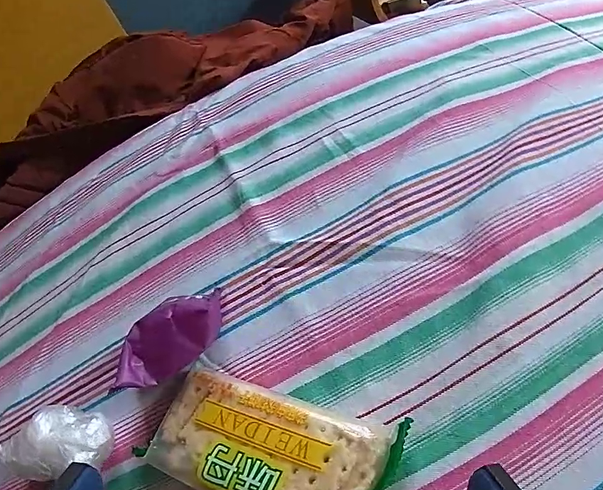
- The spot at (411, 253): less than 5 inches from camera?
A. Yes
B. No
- B
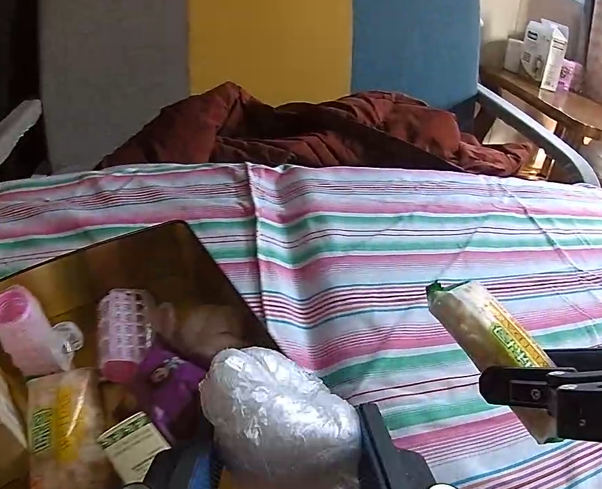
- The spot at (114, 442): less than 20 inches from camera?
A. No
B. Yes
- B
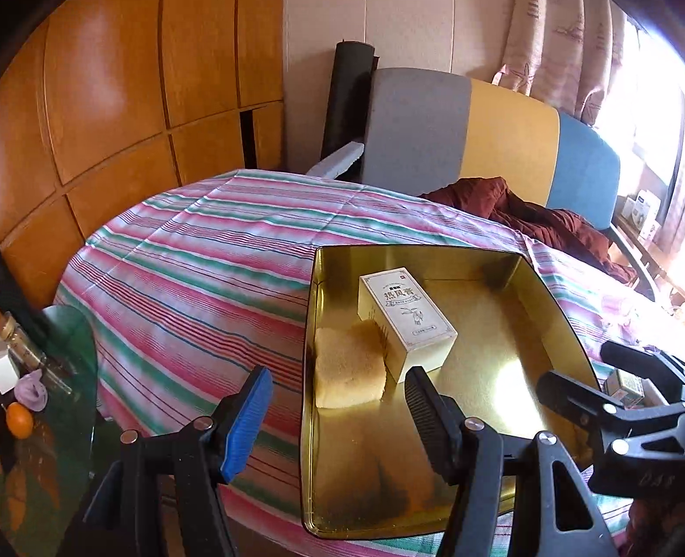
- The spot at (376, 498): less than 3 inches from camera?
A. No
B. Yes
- A
